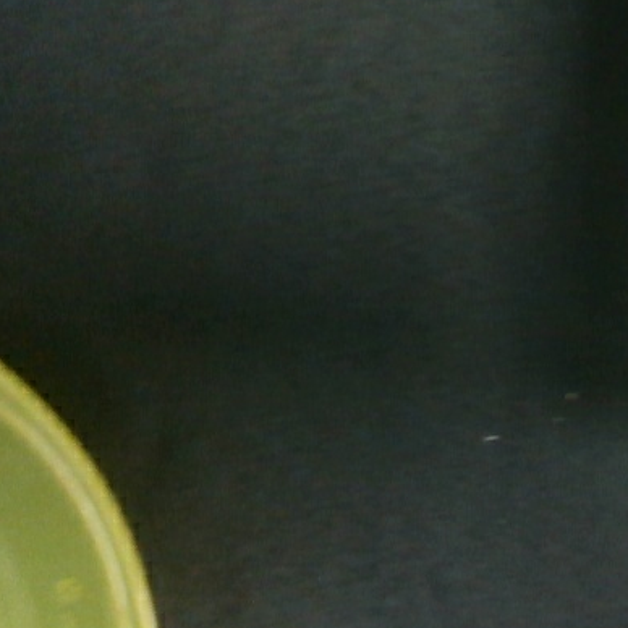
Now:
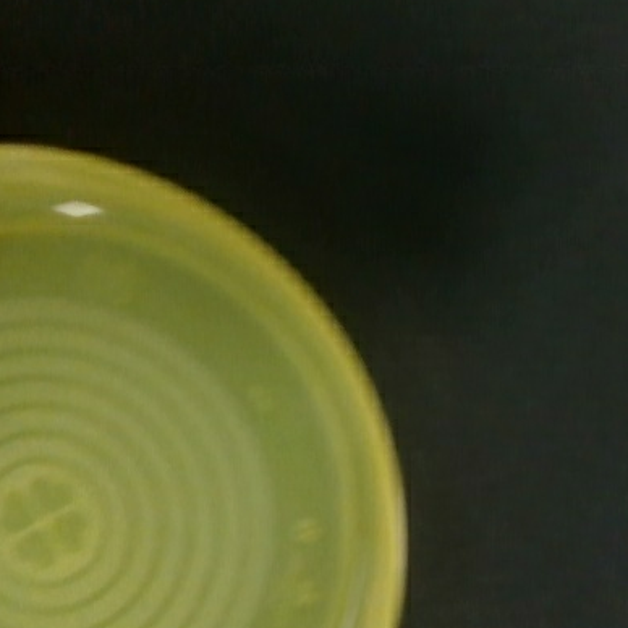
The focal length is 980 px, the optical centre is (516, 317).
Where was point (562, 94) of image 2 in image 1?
[179, 56]
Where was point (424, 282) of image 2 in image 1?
[108, 293]
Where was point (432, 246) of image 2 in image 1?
[104, 254]
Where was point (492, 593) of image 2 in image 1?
[288, 582]
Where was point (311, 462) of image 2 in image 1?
[51, 515]
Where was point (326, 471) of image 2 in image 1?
[67, 519]
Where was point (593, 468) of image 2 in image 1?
[345, 420]
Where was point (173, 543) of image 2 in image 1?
out of view
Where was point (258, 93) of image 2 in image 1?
out of view
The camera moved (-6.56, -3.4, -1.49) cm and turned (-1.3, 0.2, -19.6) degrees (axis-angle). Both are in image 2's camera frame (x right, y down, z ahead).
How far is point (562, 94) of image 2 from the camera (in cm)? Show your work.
Match in image 1: (179, 56)
Lens distortion: small
Without the rotation = (179, 56) rotated by (1.3, -0.2, 19.6) degrees = (285, -67)
Shift in x = 285 - 562 = -277 px
Pixels from centre = 285 - 516 = -231 px
Depth = (focal length · move right - pixels from centre · move ahead) / shift = (980 · (-6.56) - (-231) · (-1.49)) / (-277) = (-6428.8 - 344.19) / (-277) = -6772.99 / (-277) = 24.5 cm
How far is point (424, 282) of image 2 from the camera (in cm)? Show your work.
Match in image 1: (108, 293)
Lens distortion: small
Without the rotation = (108, 293) rotated by (1.3, -0.2, 19.6) degrees = (139, 134)
Shift in x = 139 - 424 = -285 px
Pixels from centre = 139 - 516 = -377 px
Depth = (focal length · move right - pixels from centre · move ahead) / shift = (980 · (-6.56) - (-377) · (-1.49)) / (-285) = (-6428.8 - 561.73) / (-285) = -6990.53 / (-285) = 24.5 cm
